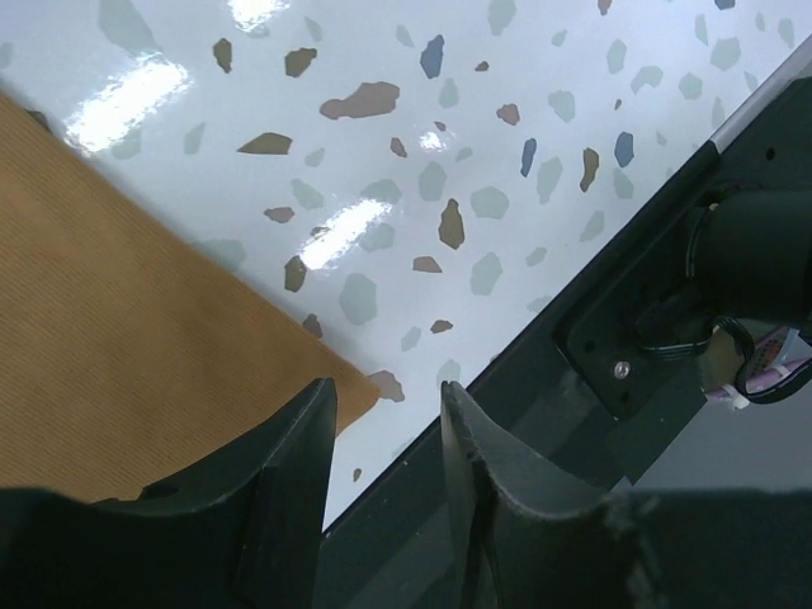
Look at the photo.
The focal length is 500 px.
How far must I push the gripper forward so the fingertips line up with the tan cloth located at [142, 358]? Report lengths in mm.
24 mm
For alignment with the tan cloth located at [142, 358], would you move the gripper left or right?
left
